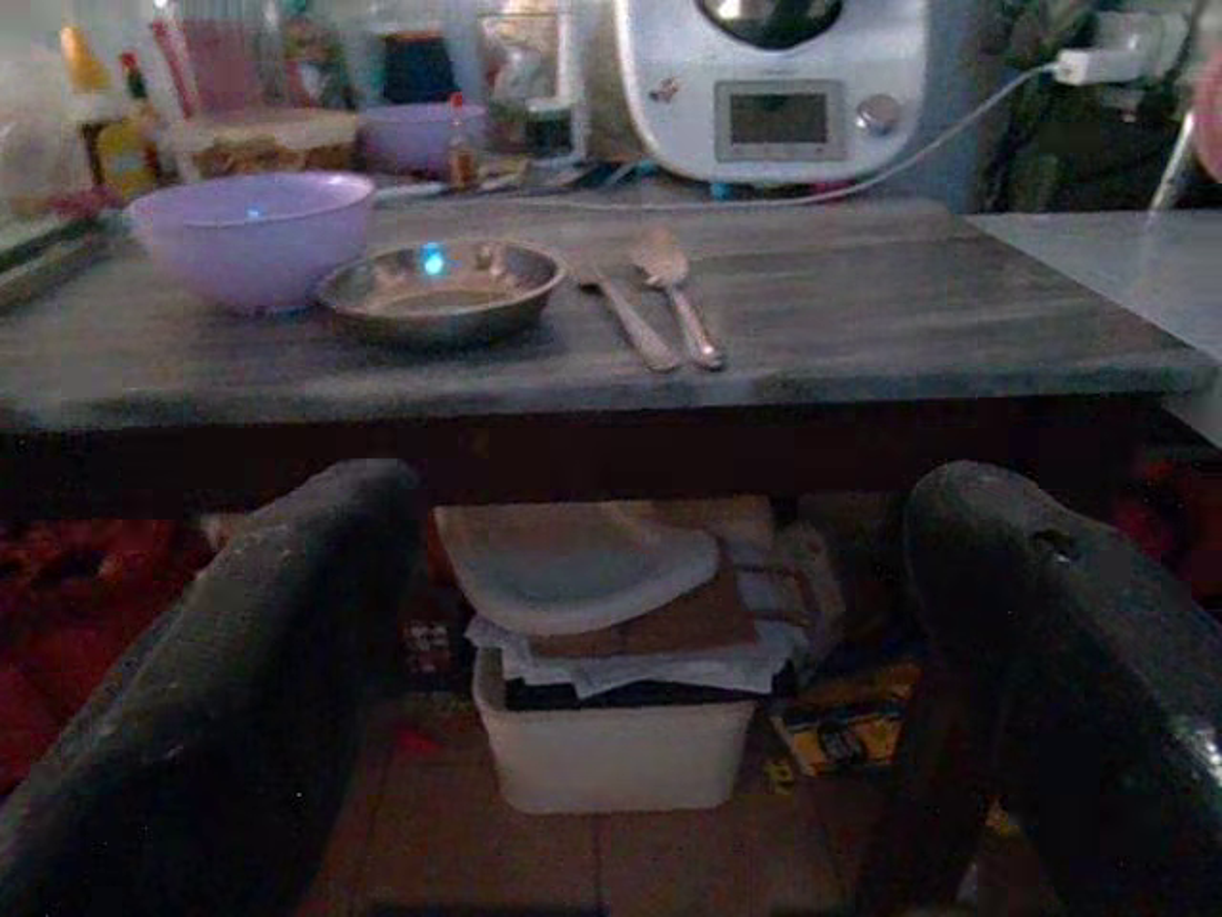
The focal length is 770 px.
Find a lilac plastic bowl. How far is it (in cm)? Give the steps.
Position in the image: (249, 243)
Opposite edges: (147, 249), (365, 238)
Apparent span = sqrt((365 - 147)^2 + (249 - 238)^2) = 218 px
Physical span ≈ 12.4 cm
Depth = focal length * physical span / apparent span = 770 * 12.4 / 218 = 43.8 cm
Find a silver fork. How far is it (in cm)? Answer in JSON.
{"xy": [655, 352], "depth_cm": 42.2}
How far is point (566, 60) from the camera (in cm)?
87.7
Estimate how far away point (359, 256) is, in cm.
48.1
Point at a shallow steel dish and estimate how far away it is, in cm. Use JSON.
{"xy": [426, 285], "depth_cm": 48.9}
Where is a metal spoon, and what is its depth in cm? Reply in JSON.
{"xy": [659, 256], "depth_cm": 52.6}
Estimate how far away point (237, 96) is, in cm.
77.0
